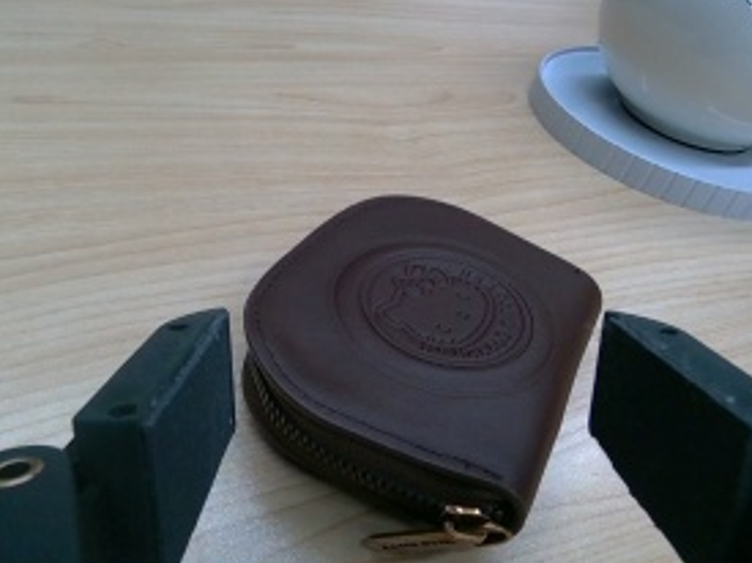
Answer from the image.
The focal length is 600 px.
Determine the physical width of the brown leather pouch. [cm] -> Best guess: 8.3 centimetres.
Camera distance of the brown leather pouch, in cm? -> 16.0 centimetres, roughly.
